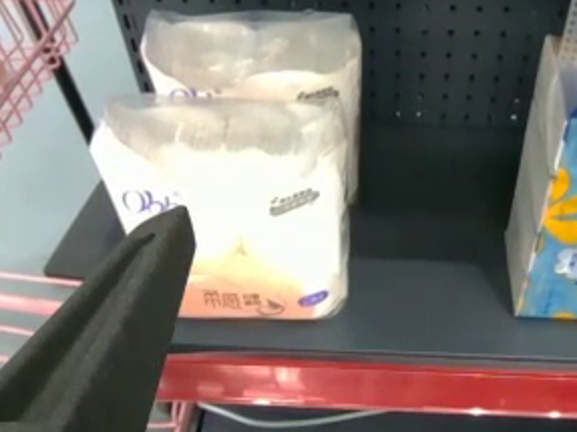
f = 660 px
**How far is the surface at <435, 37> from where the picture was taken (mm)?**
About 618 millimeters.

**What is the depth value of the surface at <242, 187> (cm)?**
About 43.7 centimeters.

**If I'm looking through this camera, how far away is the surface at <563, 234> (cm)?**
About 42.7 centimeters.

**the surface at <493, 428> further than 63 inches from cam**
No.

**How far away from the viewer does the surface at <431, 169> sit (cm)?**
About 63.7 centimeters.

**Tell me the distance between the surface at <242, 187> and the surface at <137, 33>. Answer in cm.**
About 30.8 centimeters.

